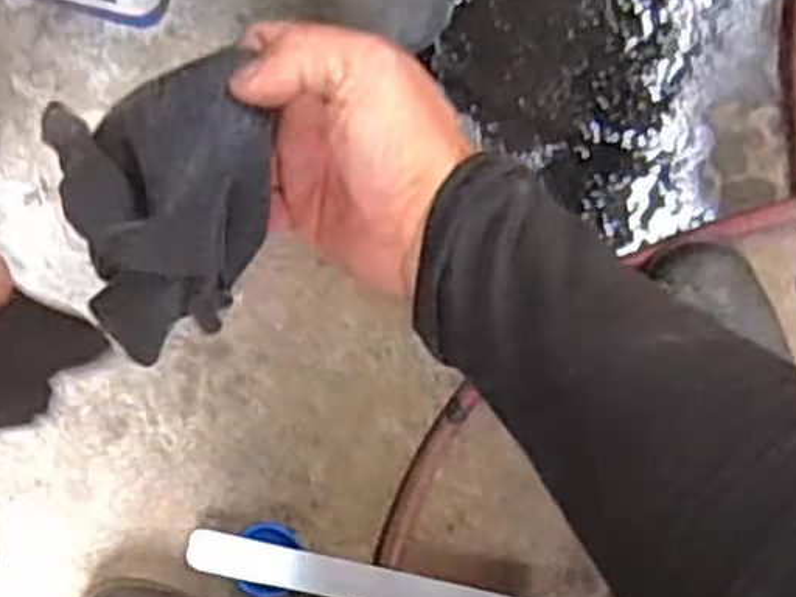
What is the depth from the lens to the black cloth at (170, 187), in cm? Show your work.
Edges: (144, 82), (216, 332)
True size across the view ≈ 10.6 cm
Apparent size = sqrt((216 - 144)^2 + (332 - 82)^2) = 260 px
Focal length ≈ 1060 px
Depth = focal length * true size / apparent size = 1060 * 10.6 / 260 = 43.2 cm
